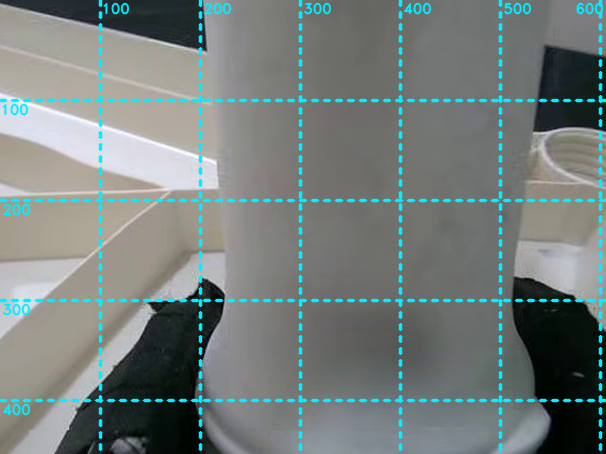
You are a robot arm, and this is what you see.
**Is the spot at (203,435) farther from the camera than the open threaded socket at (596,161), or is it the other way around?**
The open threaded socket at (596,161).

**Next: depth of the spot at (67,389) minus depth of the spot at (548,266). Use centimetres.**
-5.7 cm.

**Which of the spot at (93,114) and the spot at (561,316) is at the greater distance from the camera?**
The spot at (93,114).

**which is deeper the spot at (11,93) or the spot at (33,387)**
The spot at (11,93).

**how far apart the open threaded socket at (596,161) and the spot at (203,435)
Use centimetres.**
26.2 cm.

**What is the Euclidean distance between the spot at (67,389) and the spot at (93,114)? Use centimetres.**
18.6 cm.

